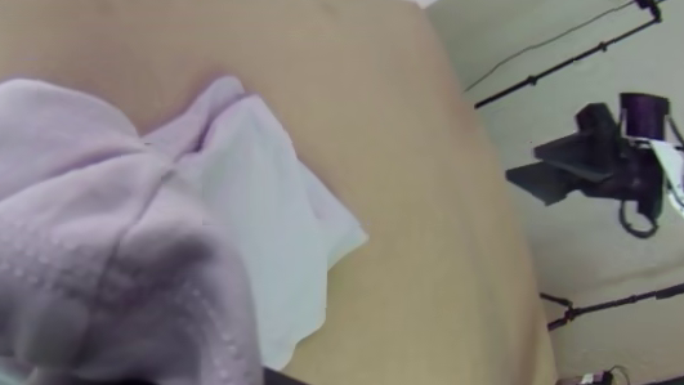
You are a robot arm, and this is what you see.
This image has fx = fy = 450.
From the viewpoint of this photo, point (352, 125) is 47.6 centimetres away.
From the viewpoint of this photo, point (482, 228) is 64.6 centimetres away.
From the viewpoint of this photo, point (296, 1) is 48.9 centimetres away.
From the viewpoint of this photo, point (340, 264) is 39.6 centimetres away.
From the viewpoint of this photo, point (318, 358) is 34.6 centimetres away.
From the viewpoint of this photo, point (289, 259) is 33.1 centimetres away.
